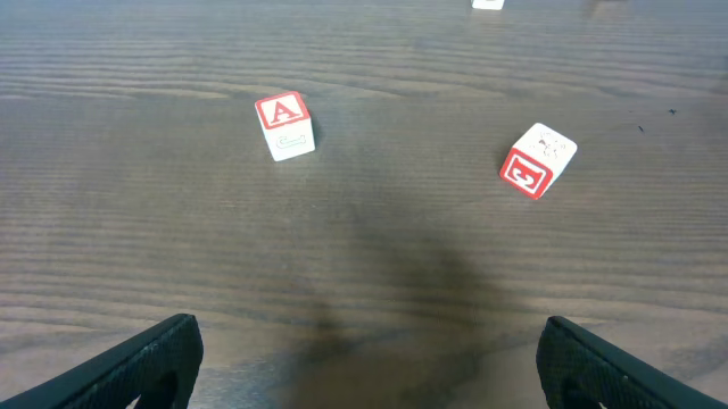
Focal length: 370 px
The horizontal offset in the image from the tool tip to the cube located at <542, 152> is 10.6 centimetres to the right.
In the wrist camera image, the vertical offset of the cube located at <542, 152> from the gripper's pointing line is 0.3 centimetres up.
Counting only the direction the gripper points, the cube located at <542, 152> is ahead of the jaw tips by 14.2 centimetres.
